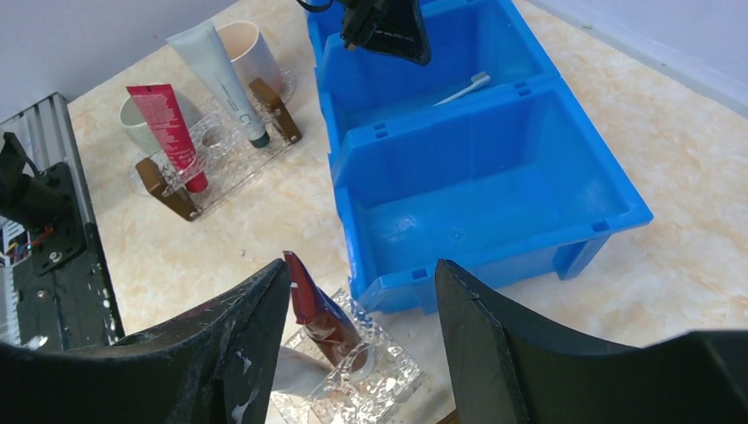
1. fingertips to the toothbrush, forward component along the gripper's pointing direction only?
[A] 36.9 centimetres
[B] 12.3 centimetres
[C] 63.9 centimetres
[D] 21.4 centimetres
A
2. If we only count the gripper's forward direction, how far is the pale tube at x=198, y=46 from the fingertips?
[A] 61.4 centimetres
[B] 7.4 centimetres
[C] 15.0 centimetres
[D] 30.4 centimetres
D
3. Estimate how far from the lens the red tube at x=154, y=97 is.
[A] 79.0 centimetres
[B] 20.2 centimetres
[C] 156.1 centimetres
[D] 39.9 centimetres
D
4. Need the left-right offset of the toothbrush wrt the fingertips.
[A] left: 14.4 centimetres
[B] right: 14.4 centimetres
B
5. By how much, and which way, is the pale tube at x=198, y=46 off to the side of the gripper?
[A] left: 17.6 centimetres
[B] right: 17.6 centimetres
A
6. Is the red tube at x=154, y=97 left or right of the robot hand?
[A] left
[B] right
A
